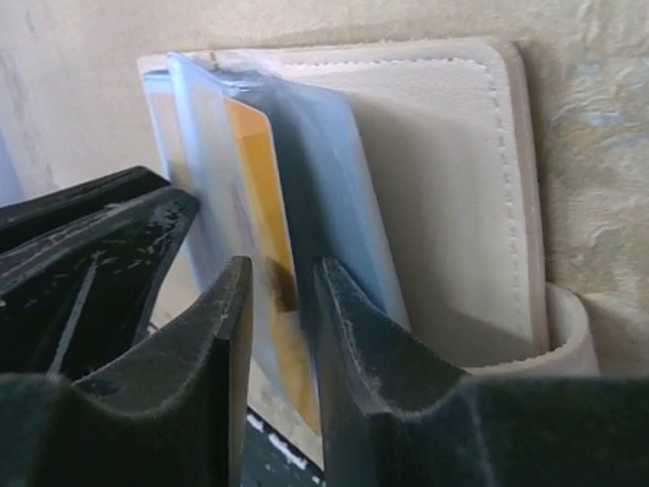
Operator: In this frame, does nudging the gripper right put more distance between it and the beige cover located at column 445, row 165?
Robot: no
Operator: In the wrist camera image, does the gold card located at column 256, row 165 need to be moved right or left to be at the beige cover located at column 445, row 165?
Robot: right
